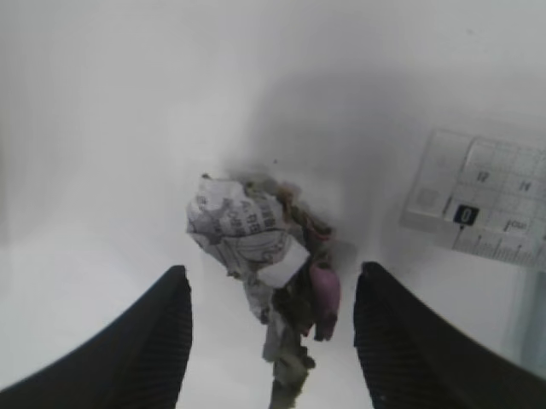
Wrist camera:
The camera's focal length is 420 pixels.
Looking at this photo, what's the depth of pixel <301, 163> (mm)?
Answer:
The depth is 119 mm.
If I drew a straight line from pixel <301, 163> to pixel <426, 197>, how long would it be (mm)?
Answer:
approx 36 mm
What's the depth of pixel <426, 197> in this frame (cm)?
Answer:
That's 12 cm.
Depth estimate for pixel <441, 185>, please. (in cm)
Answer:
12 cm from the camera.
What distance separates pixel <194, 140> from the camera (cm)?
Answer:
Approximately 12 cm.
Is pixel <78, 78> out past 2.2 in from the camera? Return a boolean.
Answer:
true
